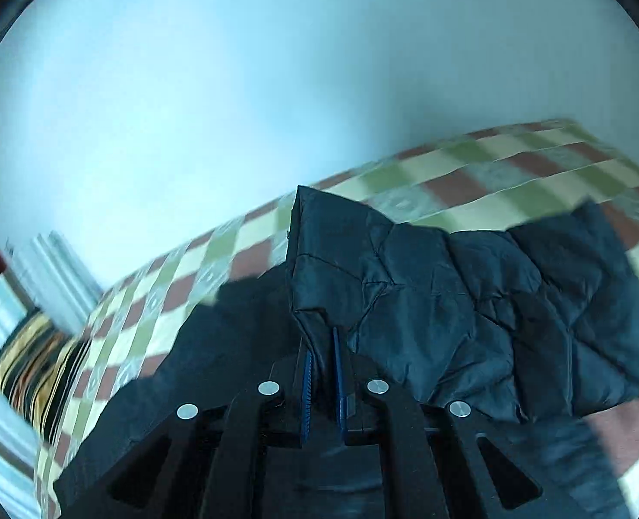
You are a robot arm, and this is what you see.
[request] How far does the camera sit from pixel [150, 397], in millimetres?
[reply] Roughly 297 mm from the viewpoint.
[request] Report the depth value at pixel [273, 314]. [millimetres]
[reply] About 328 mm.
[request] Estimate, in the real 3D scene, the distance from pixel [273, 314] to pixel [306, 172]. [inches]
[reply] That's roughly 16.5 in.
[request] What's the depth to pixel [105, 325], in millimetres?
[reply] Maybe 622 mm.
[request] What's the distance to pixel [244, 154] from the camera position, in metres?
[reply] Approximately 0.610 m.
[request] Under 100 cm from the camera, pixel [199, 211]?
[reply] yes
